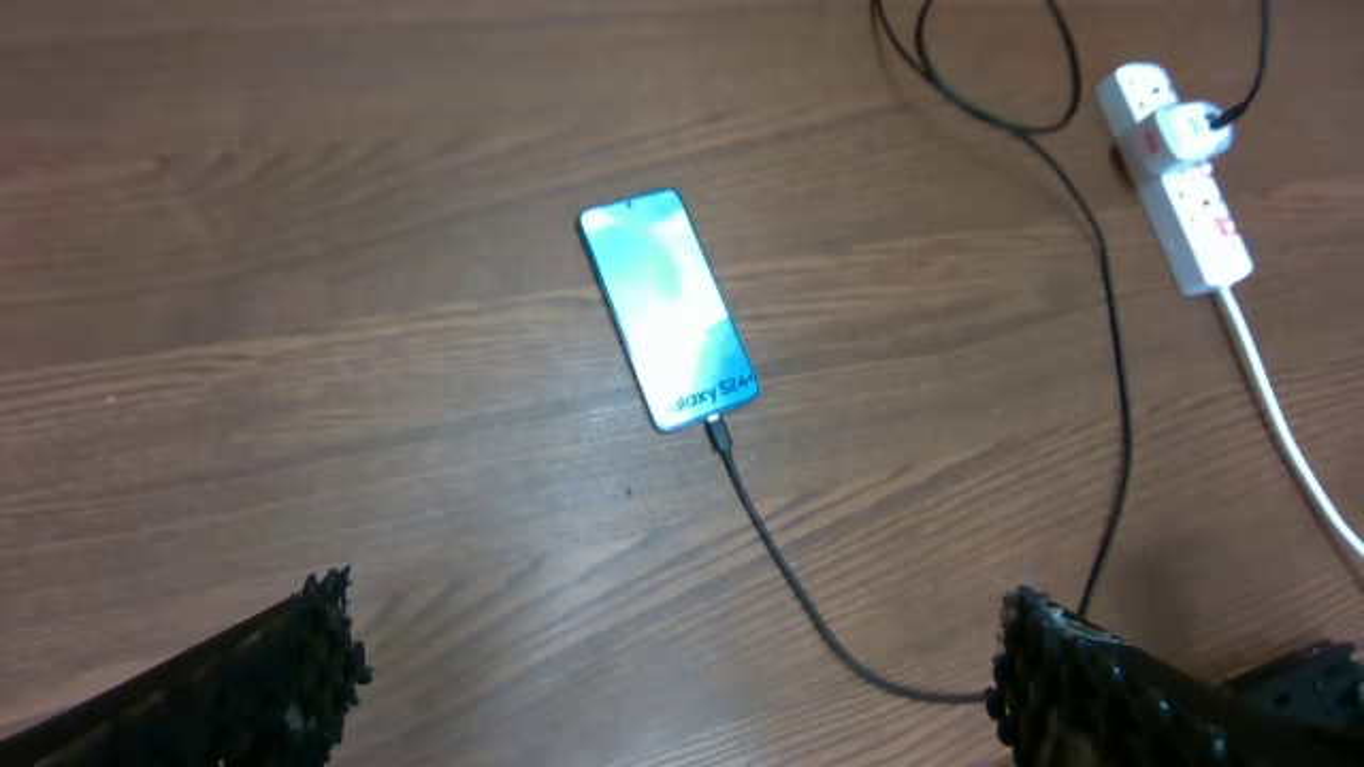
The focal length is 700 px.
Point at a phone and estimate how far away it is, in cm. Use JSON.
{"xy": [674, 327], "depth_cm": 45.6}
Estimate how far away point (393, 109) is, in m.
0.454
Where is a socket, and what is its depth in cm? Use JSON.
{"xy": [1181, 192], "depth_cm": 57.4}
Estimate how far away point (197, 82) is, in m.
0.427
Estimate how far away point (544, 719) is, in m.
0.390
